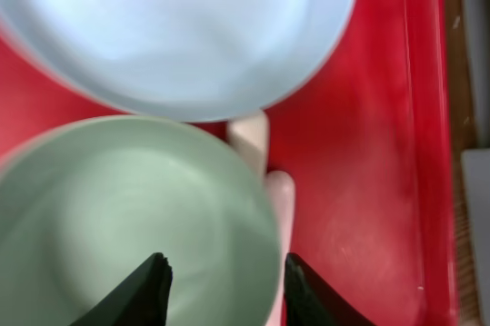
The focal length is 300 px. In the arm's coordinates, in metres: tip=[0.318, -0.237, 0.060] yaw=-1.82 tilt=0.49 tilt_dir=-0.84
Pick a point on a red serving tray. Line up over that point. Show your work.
Red serving tray: pixel (361, 130)
Spot straight below the gripper: (192, 221)
Offset right in the picture ≈ 0.109 m
Offset up in the picture ≈ 0.051 m
Picture right, in the arm's axes = (cos(yaw), sin(yaw)) = (cos(-1.82), sin(-1.82)) = (-0.247, -0.969)
Picture up, in the arm's axes = (-sin(yaw), cos(yaw)) = (0.969, -0.247)
Move = offset right × picture right + offset up × picture up = 0.109 × (-0.247, -0.969) + 0.051 × (0.969, -0.247) = (0.022, -0.118) m
Goal = tip + move = (0.318, -0.237) + (0.022, -0.118) = (0.340, -0.355) m
Length of the move = √(0.022² + (-0.118)²) = 0.120 m
Lined up before the move (within 0.02 m)? 0.120 ≥ 0.02, so no
